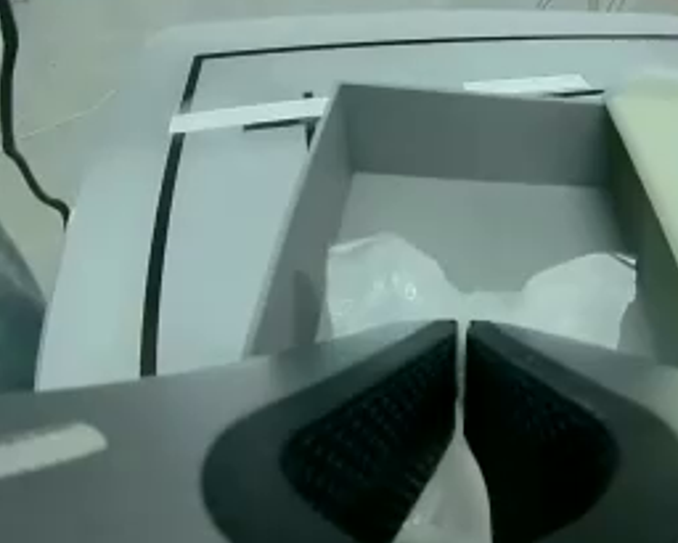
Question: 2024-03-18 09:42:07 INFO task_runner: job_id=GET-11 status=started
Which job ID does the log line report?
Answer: The job ID is GET-11.

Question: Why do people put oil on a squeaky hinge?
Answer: Oil reduces the friction between the rubbing metal parts, so the hinge moves smoothly and quietly.

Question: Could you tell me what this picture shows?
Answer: Two dark gripper fingers hold crumpled white, plastic-looking material over an open grey box on a pale surface marked with black lines.

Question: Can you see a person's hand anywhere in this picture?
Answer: No, there isn't one.

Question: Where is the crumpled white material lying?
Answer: In the grey box.

Question: How far is the spot at pixel (607,54) from where the picture was taken?
Answer: 24.6 cm, roughly.

